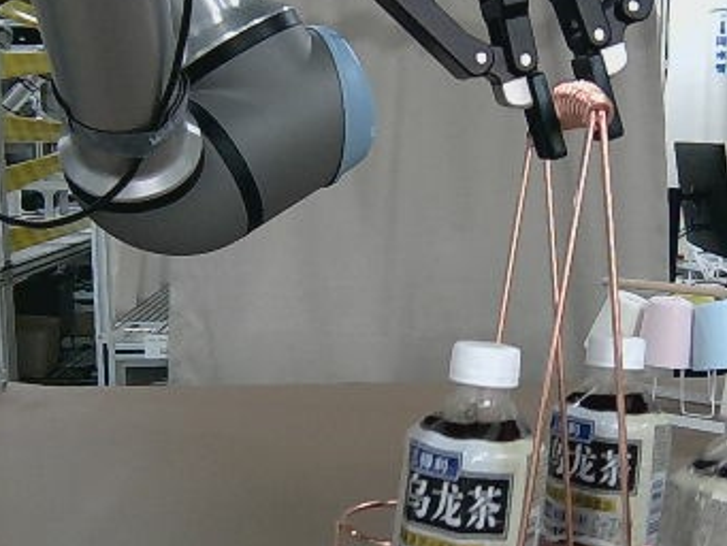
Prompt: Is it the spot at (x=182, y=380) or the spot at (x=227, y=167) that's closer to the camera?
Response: The spot at (x=227, y=167).

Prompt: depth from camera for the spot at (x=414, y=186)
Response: About 2.1 m.

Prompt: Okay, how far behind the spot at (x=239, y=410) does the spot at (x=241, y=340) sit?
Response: About 0.7 m.

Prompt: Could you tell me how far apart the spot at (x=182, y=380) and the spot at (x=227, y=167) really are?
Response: About 1.6 m.

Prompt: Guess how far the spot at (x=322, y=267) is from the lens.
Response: About 2.1 m.

